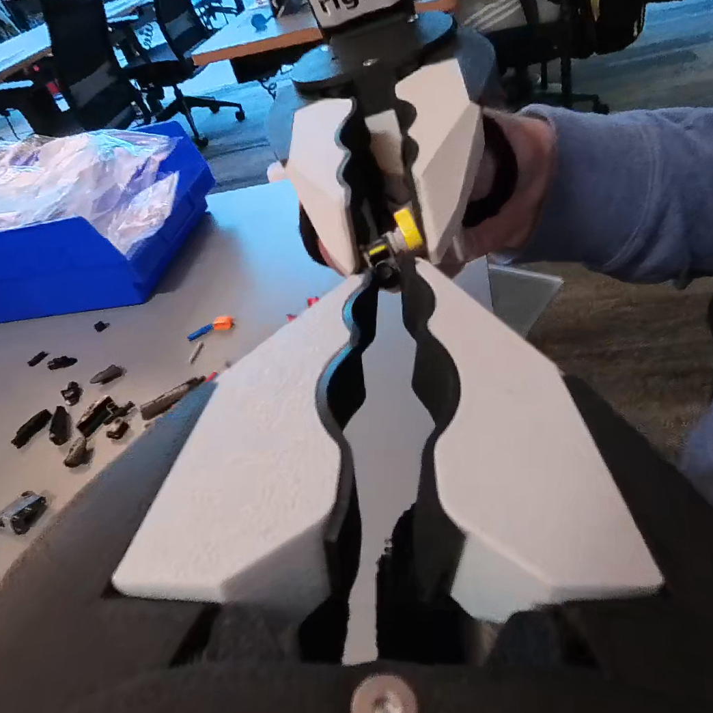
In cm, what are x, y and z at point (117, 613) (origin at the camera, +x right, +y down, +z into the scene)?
(-2.6, 2.8, 6.4)

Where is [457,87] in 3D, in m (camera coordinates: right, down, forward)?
(0.035, -0.093, 0.182)

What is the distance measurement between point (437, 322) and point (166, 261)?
50.7 centimetres

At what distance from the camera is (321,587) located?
0.244 feet

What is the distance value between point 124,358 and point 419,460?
11.17 inches

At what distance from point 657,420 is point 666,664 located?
1268 mm

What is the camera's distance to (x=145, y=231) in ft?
1.67

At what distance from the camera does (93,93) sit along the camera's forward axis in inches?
90.21

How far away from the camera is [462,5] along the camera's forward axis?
1.65 metres

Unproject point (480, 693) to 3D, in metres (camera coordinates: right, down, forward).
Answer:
(0.012, 0.031, 0.051)

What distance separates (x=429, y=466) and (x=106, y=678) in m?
0.04

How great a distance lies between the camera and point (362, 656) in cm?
25.4

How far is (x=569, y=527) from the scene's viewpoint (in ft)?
0.23

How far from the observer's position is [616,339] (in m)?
1.34

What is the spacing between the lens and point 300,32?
146.4 cm

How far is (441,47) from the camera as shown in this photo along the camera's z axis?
21.0 centimetres
